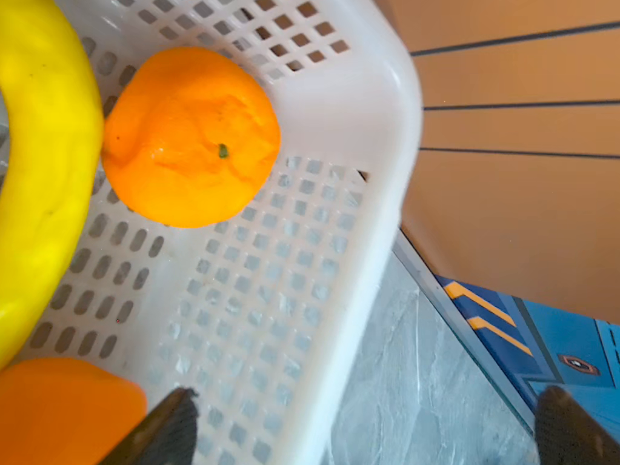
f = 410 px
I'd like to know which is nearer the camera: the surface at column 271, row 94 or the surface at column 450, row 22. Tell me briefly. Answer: Closer: the surface at column 450, row 22
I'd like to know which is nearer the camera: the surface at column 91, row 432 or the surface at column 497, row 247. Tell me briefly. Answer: Closer: the surface at column 91, row 432
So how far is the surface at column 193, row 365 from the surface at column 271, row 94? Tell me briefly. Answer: They're about 0.128 metres apart.
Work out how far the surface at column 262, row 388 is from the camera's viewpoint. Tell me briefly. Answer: I'd say 0.190 metres.
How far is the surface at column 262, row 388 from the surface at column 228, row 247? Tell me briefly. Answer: The distance is about 0.065 metres.
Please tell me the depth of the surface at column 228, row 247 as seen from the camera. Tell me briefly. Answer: I'd say 0.217 metres.
